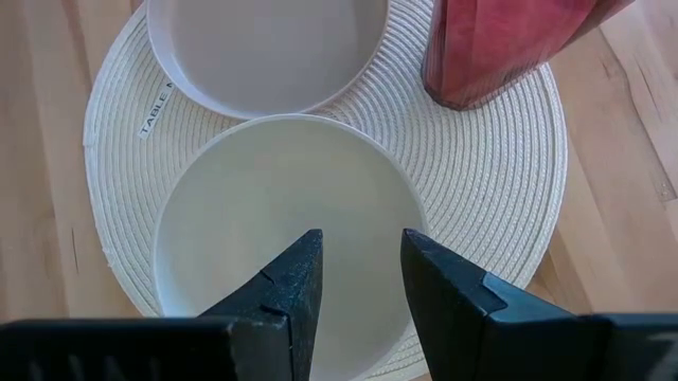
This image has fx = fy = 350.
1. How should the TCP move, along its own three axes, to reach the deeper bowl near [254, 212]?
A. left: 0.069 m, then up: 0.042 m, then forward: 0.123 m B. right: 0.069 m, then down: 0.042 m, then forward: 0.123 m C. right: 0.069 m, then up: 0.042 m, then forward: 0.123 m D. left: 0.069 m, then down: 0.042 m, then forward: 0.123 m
D
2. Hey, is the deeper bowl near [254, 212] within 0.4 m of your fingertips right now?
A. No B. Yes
B
